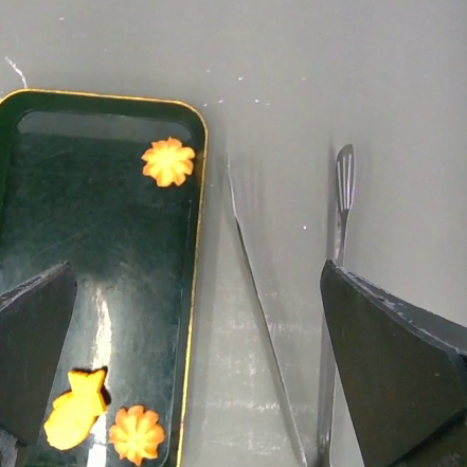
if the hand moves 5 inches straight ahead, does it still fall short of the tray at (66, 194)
yes

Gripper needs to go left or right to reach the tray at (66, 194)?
left

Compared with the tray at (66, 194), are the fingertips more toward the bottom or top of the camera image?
bottom

